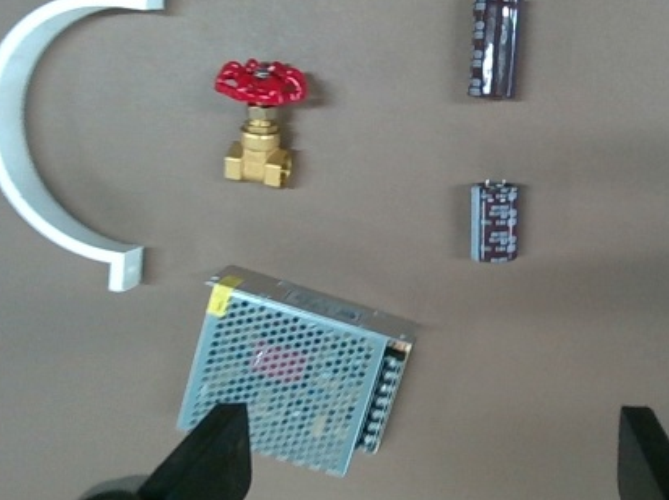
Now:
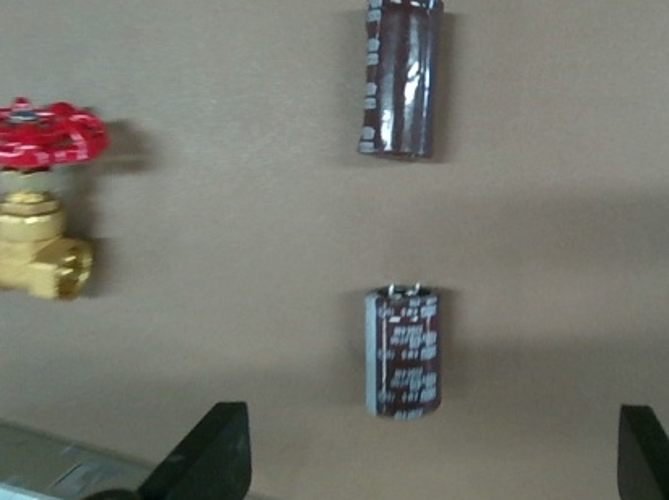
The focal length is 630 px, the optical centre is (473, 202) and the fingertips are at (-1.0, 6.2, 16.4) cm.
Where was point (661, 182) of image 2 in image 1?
[665, 115]
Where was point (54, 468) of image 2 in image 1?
[278, 291]
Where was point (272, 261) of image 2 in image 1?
[408, 164]
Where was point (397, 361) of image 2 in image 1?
[493, 226]
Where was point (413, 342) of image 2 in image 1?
[503, 215]
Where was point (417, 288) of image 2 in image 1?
[503, 183]
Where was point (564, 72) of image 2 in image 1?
[601, 40]
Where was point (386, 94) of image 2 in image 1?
[487, 58]
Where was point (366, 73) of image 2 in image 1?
[474, 43]
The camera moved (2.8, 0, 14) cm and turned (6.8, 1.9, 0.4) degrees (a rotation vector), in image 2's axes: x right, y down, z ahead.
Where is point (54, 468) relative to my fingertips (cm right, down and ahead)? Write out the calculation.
In image 1: (278, 291)
Lens distortion: small
Corrected for the turn = (278, 291) rotated by (-6.8, -1.9, -0.4) degrees = (251, 372)
Parallax in x = 251 - 54 = 197 px
Pixels from centre = 251 - 473 = -222 px
Depth = (focal length * move right - pixels from centre * move ahead) / parallax = (630 * 2.8 - (-222) * 14) / 197 = (1764 - (-3108)) / 197 = 4872 / 197 = 24.7 cm
Right of the camera ~ -16.6 cm
Down from the camera ~ 10.6 cm
From the fingertips = (right, down, depth) - fingertips = (-16.6, 10.6, 24.7) - (-1.0, 6.2, 16.4) = (-15.6, 4.4, 8.3) cm
Between the fingers? no
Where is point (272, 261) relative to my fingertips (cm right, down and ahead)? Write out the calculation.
In image 1: (408, 164)
Lens distortion: small
Corrected for the turn = (408, 164) rotated by (-6.8, -1.9, -0.4) degrees = (387, 239)
Parallax in x = 387 - 272 = 115 px
Pixels from centre = 387 - 473 = -86 px
Depth = (focal length * move right - pixels from centre * move ahead) / parallax = (630 * 2.8 - (-86) * 14) / 115 = (1764 - (-1204)) / 115 = 2968 / 115 = 25.8 cm
Right of the camera = (x - centre x) * depth / focal length = (272 - 473) * 25.8 / 630 = -8.2 cm
Down from the camera = (y - centre y) * depth / focal length = (261 - 202) * 25.8 / 630 = 2.4 cm
From the fingertips = (right, down, depth) - fingertips = (-8.2, 2.4, 25.8) - (-1.0, 6.2, 16.4) = (-7.2, -3.8, 9.4) cm
Between the fingers? no
